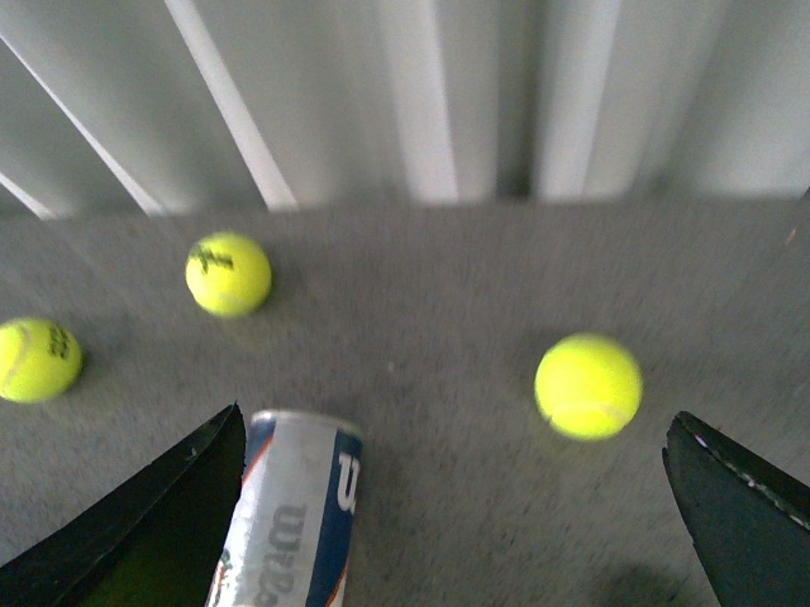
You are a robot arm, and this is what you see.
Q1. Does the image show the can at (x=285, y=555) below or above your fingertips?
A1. Below

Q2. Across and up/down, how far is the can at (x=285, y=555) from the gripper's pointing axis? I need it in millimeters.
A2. 73 mm to the left; 181 mm down

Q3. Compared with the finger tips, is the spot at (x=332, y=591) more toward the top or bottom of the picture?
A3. Bottom

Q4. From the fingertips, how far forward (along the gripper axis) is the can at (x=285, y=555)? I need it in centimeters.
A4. Roughly 9.2 cm

